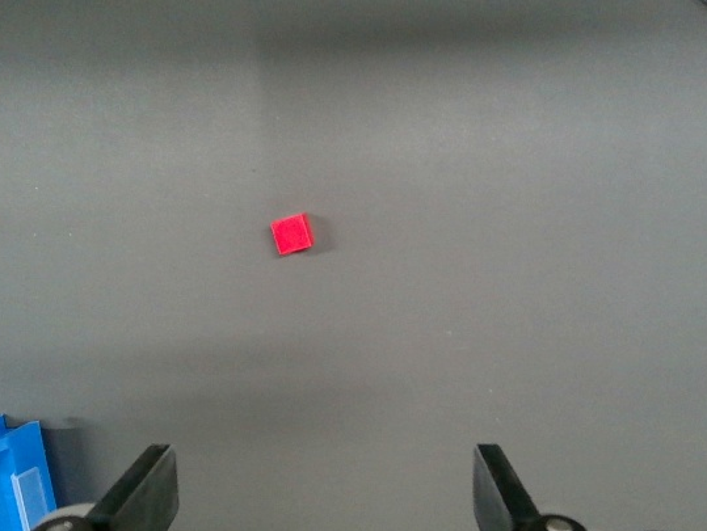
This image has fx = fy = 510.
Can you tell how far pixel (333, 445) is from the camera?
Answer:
23.9 in
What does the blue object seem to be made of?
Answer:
It seems to be made of plastic.
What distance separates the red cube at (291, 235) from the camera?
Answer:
22.3 in
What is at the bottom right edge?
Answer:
A dark gripper finger
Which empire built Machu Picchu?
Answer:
The Inca Empire
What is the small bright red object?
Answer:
It is a small cube-shaped block.
